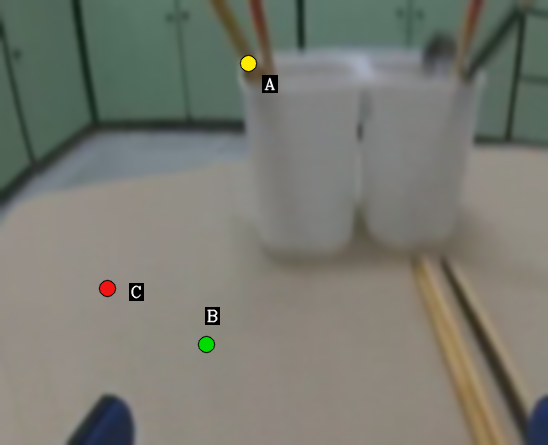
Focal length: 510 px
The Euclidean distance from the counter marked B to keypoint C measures 9 cm.
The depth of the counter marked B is 28 cm.
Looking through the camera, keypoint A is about 28 cm away.
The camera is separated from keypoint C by 33 cm.
